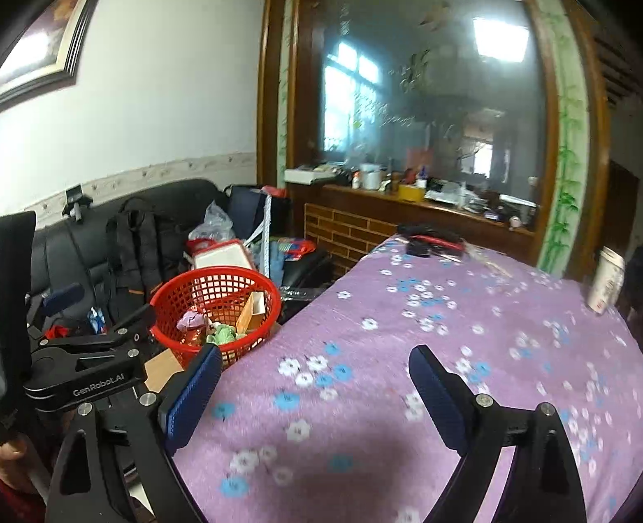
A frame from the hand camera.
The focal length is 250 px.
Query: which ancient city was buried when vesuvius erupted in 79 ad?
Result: pompeii
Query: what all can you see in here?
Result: there's a table with a purple flowery cover, a red basket, a black couch with a backpack, a big mirror with a cluttered ledge, a white can, a framed picture and black robot arms.
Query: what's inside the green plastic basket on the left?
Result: the basket is actually red, and it has a few small items in it, including something pink and something green.
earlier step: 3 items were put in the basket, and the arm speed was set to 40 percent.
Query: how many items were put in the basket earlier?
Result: 3 items were put in the basket.
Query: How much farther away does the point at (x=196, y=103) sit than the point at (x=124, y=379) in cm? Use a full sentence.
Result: The depth of the point at (x=196, y=103) minus the depth of the point at (x=124, y=379) comes out to 107.1 cm.
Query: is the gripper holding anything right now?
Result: no, the black jaws in view are open and empty.
